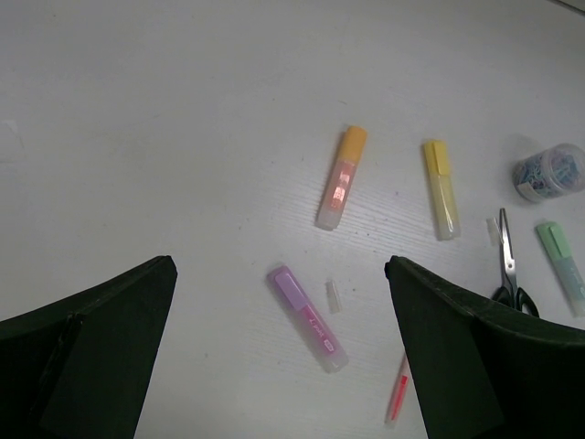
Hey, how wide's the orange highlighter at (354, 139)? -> I'd put it at 2.5 cm.
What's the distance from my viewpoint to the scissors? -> About 41.0 cm from the camera.
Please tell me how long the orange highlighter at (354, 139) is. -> It measures roughly 12.0 cm.
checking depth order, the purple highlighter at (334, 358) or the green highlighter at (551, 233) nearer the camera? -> That's the purple highlighter.
